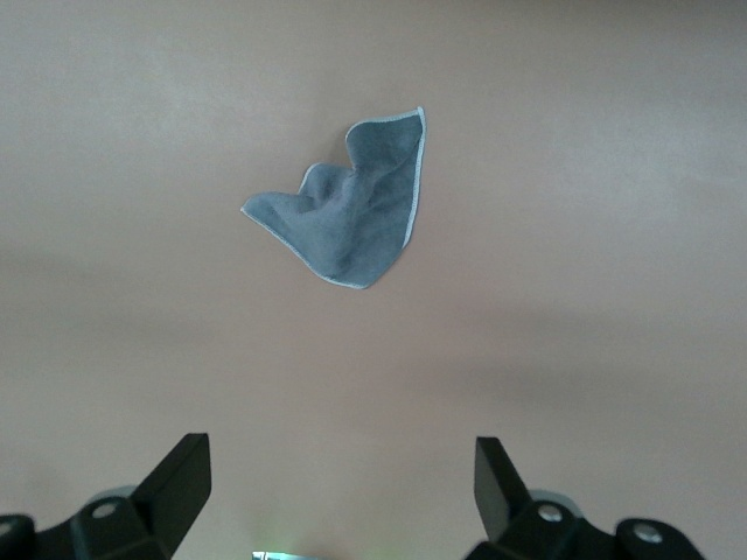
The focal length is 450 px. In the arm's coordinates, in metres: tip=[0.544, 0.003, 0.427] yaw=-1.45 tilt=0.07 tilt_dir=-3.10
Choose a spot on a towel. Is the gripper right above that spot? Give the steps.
Towel: at (348, 221)
Spot straight below the gripper: (366, 267)
Gap right in the image ≈ -0.020 m
Gap up in the image ≈ 0.063 m
Image right, in the arm's axes = (cos(yaw), sin(yaw)) = (cos(-1.45), sin(-1.45)) = (0.121, -0.993)
Image up, in the arm's axes = (-sin(yaw), cos(yaw)) = (0.993, 0.121)
Move = gap right × image right + gap up × image up = -0.020 × (0.121, -0.993) + 0.063 × (0.993, 0.121) = (0.060, 0.027) m
Goal = tip + move = (0.544, 0.003) + (0.060, 0.027) = (0.604, 0.030) m
Length of the move = √(0.060² + 0.027²) = 0.066 m
Lined up (within 0.02 m)? 0.066 ≥ 0.02, so no
